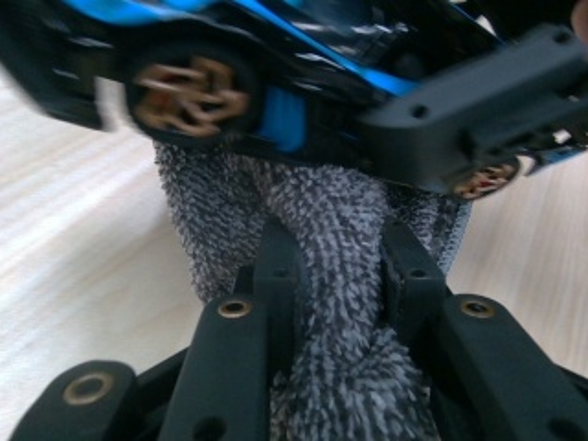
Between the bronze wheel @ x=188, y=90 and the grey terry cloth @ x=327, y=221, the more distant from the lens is the grey terry cloth.
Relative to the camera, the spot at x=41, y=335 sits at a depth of 130 millimeters.
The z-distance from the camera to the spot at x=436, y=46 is 91 millimeters.
